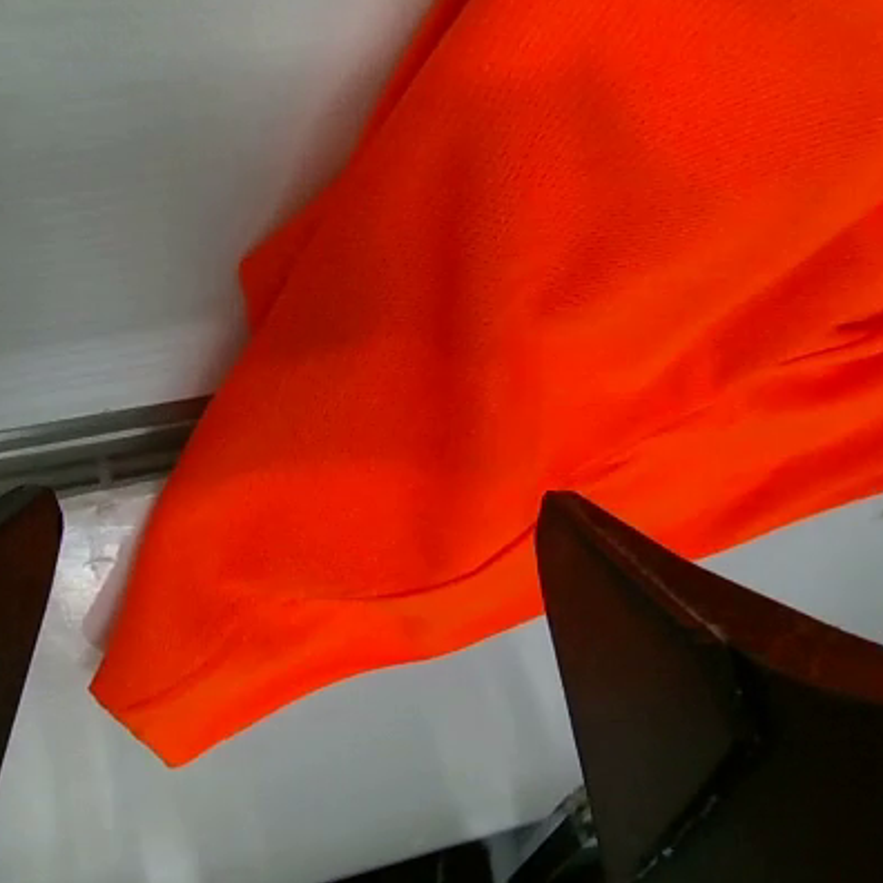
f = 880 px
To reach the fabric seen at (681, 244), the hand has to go right.
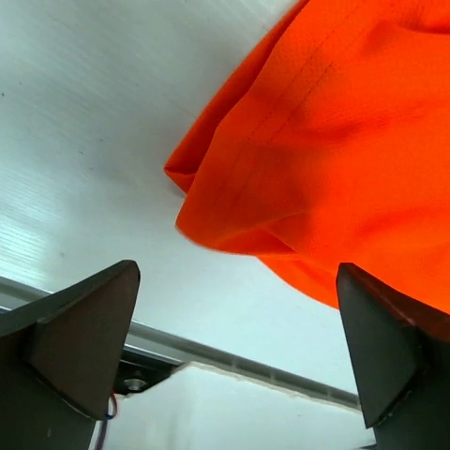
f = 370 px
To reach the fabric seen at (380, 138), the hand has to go right.
